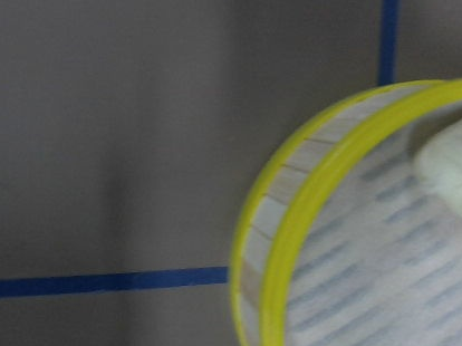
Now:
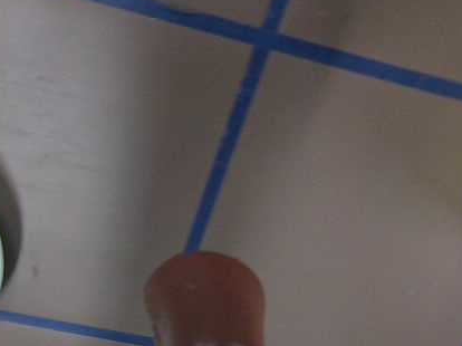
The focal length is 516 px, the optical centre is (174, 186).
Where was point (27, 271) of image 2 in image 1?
out of view
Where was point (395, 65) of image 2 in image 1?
[99, 274]
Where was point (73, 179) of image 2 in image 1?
out of view
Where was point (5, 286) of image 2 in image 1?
out of view
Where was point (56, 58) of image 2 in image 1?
out of view
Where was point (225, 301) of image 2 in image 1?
out of view
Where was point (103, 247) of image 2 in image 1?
out of view
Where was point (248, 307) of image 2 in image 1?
out of view
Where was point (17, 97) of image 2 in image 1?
out of view
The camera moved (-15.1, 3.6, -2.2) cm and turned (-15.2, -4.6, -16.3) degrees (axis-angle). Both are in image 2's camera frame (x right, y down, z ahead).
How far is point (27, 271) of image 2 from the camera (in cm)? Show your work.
Match in image 1: out of view, so can't triangulate
Depth by eye ≈ 36.9 cm
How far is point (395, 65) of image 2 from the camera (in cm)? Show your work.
Match in image 1: (99, 274)
Lens distortion: small
Corrected for the turn = (99, 274) rotated by (15.2, 4.6, 16.3) degrees = (139, 119)
Disparity in x = 139 − 395 = -256 px
Pixels from centre = 139 − 174 = -35 px
Depth = (focal length × move right − pixels from centre × move ahead) / disparity = (516 × (-15.1) − (-35) × (-2.2)) / (-256) = (-7791.6 − 77) / (-256) = -7868.6 / (-256) = 30.7 cm
